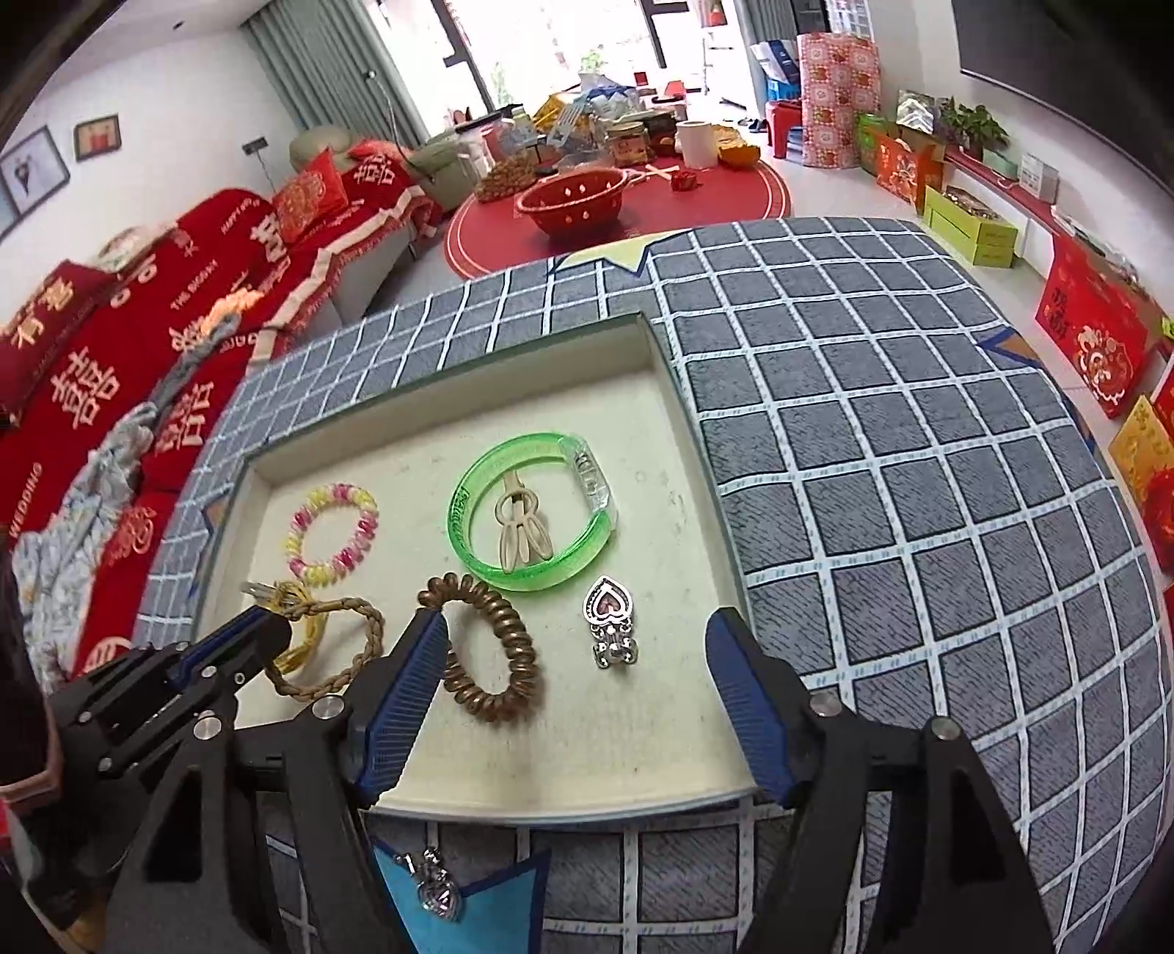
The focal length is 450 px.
need width of the heart pendant at (610, 621)
(in cm) 1.7 centimetres.
Kindly provide the distance between the checked cloth at (918, 478) and the heart pendant at (610, 621). (in cm) 15.0 centimetres.
Checking: how far is the brown coil at (489, 654) from my camera right now (cm)? 17.2 centimetres.
